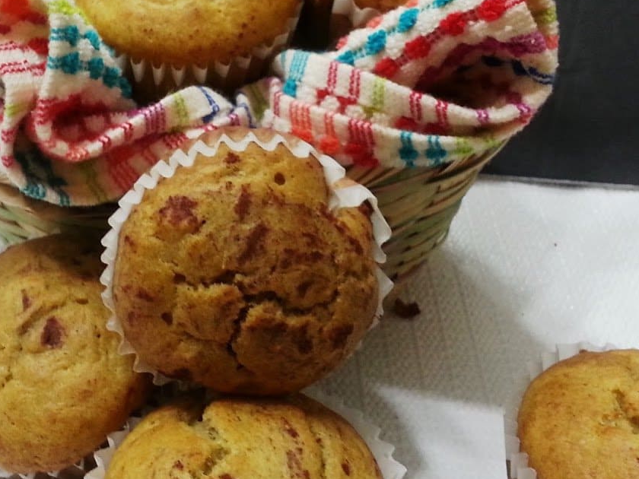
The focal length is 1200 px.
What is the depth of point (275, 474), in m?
0.293
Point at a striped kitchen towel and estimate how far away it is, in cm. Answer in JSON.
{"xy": [313, 97], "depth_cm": 32.5}
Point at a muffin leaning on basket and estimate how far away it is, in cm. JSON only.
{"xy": [244, 264], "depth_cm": 29.4}
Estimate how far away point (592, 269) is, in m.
0.439
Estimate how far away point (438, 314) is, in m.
0.414
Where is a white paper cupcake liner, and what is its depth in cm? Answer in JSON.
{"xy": [211, 150], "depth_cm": 30.9}
